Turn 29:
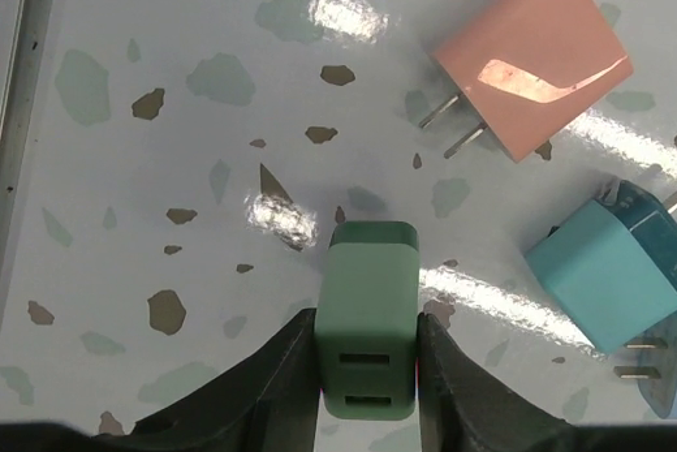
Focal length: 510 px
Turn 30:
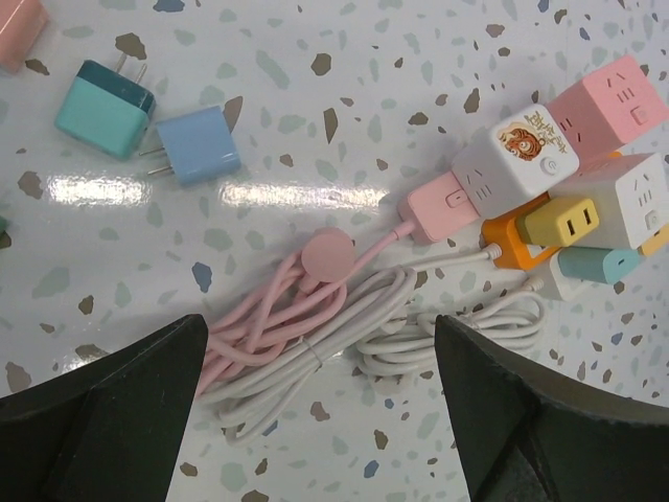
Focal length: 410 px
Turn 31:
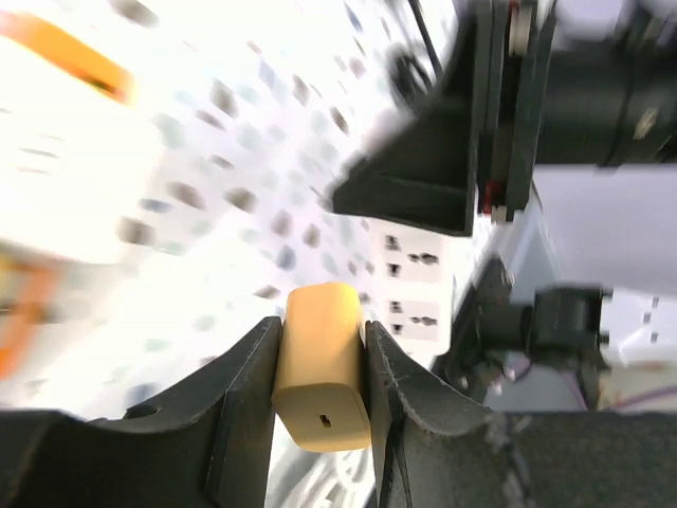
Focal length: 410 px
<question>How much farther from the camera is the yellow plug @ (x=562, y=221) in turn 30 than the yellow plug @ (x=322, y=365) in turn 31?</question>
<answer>184 mm</answer>
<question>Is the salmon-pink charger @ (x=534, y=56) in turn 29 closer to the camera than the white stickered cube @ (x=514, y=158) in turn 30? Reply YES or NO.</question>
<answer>YES</answer>
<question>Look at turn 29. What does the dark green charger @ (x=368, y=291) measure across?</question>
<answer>about 25 mm</answer>
